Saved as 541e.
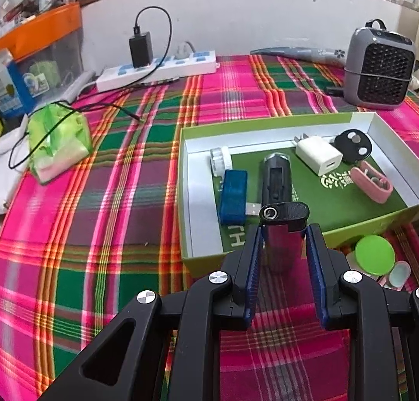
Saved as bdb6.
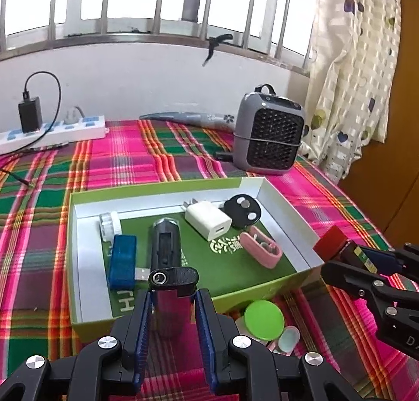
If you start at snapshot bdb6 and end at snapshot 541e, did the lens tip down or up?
down
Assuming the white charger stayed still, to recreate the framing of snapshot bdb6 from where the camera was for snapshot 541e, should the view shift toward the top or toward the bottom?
toward the top
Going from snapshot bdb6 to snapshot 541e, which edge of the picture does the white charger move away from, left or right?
left
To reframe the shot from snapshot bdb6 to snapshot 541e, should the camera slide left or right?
left
